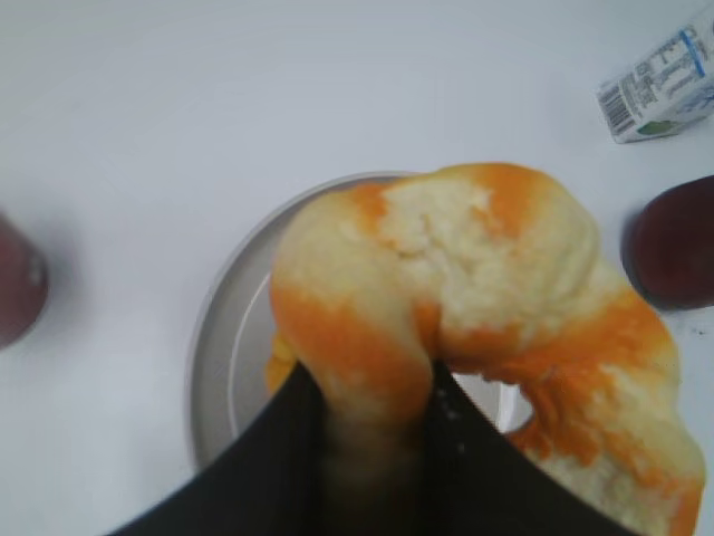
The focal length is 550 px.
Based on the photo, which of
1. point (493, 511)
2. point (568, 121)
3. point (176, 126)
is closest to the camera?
point (493, 511)

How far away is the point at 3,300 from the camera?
0.749 feet

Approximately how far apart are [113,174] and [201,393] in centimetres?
11.7

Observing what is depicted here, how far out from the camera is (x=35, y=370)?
9.26 inches

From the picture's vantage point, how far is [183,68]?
0.975 ft

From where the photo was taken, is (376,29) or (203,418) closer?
(203,418)

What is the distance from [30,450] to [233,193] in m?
0.142

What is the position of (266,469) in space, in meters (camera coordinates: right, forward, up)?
(-0.013, 0.076, -0.030)

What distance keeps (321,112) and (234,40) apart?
0.064m

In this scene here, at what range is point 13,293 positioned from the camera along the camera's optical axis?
232mm

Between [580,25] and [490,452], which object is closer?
[490,452]

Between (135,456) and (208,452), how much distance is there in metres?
0.030

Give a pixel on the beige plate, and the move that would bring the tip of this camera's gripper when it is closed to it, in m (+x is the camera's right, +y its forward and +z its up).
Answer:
[216, 345], offset (-0.066, 0.126, -0.009)

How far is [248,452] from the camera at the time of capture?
80 mm

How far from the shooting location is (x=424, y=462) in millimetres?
97

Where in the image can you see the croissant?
[480,279]

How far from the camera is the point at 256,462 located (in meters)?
0.077

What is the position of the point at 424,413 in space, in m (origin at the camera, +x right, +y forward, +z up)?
(0.011, 0.095, -0.028)

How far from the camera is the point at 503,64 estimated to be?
0.343 metres
